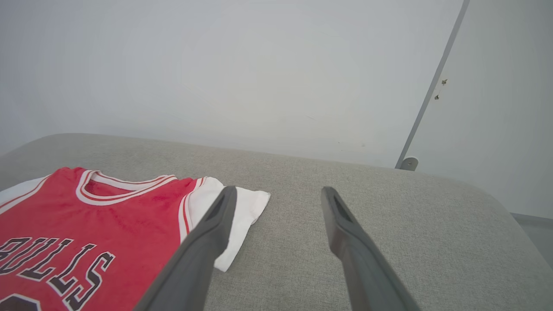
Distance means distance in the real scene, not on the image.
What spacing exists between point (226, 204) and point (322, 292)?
0.20 m

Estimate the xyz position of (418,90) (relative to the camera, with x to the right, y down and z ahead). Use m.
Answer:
(0.337, -0.153, 0.491)

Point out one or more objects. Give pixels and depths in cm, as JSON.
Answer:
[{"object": "cushion", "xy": [388, 216], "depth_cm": 31.6}, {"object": "garment", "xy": [86, 229], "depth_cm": 27.6}]

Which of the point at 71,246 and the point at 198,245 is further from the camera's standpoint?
the point at 71,246

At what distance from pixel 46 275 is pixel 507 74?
90.7 centimetres

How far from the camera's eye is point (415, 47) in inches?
17.52

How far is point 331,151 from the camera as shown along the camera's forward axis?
611 millimetres

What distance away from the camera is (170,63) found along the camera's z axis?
0.54 meters

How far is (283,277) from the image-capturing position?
237 mm

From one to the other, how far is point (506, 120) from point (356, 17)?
0.50 meters

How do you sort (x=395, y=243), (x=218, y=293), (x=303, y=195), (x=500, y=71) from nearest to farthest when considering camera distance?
(x=218, y=293) < (x=395, y=243) < (x=303, y=195) < (x=500, y=71)

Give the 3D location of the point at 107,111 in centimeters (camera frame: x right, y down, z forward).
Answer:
(-50.9, -13.2, 63.4)

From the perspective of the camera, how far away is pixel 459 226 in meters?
0.31

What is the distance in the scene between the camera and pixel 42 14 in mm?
503

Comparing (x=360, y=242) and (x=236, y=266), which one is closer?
(x=360, y=242)

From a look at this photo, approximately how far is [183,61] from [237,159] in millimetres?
301

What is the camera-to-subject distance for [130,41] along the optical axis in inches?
20.37

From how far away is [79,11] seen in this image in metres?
0.49
